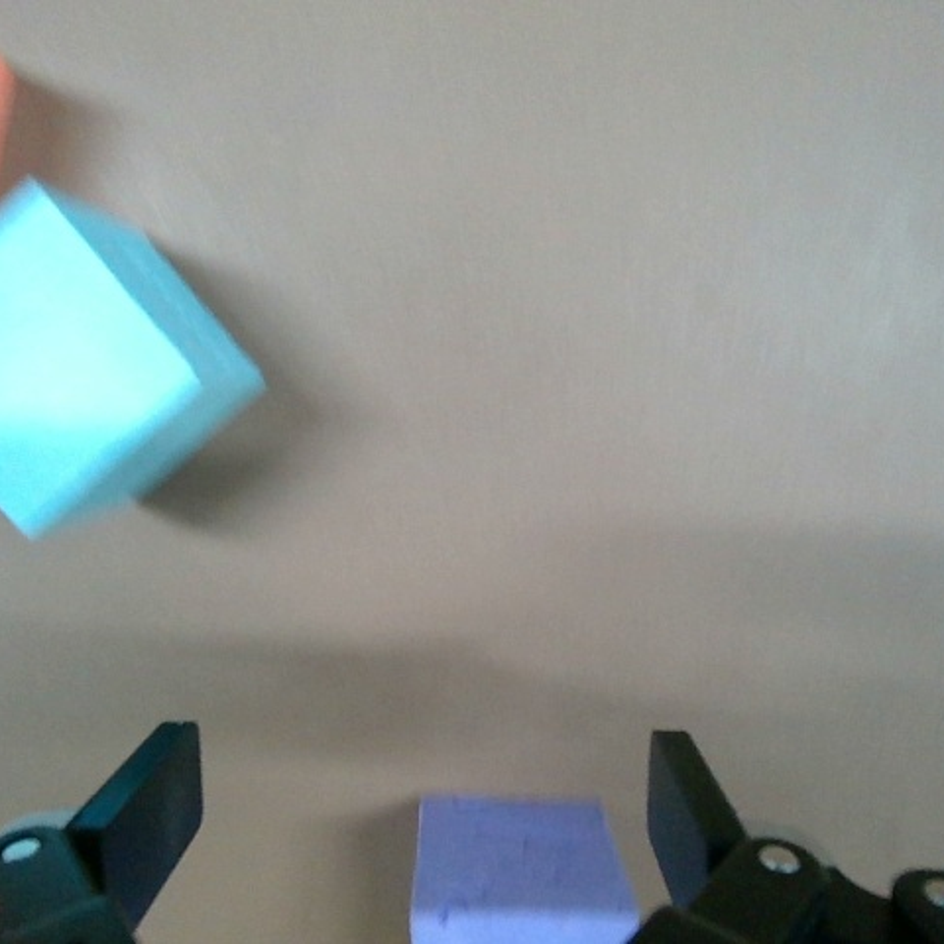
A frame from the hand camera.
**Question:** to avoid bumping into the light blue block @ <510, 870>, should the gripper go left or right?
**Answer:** left

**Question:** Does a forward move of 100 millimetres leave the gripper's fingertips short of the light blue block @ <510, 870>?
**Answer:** No

